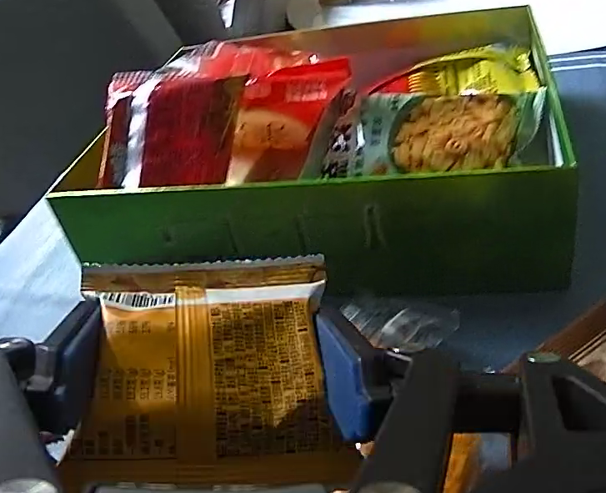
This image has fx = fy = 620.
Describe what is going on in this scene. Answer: A gripper at the bottom of the view has its two jaws on either side of a wrapped packet with printed text on its back. Behind it, an open box holding several more packets sits on a cloth-covered surface. Some clear plastic wrapping and other items lie nearby.
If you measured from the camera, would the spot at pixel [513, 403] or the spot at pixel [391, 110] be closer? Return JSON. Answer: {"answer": "spot at pixel [513, 403]"}
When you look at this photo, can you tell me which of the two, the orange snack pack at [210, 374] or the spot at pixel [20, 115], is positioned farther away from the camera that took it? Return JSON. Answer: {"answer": "spot at pixel [20, 115]"}
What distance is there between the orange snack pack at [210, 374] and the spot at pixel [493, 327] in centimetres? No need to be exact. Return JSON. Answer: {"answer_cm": 18}
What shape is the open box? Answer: Rectangular, with low sides.
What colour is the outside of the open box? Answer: The outside of the open box is green.
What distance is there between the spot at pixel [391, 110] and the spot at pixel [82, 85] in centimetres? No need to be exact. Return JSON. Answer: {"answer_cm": 46}
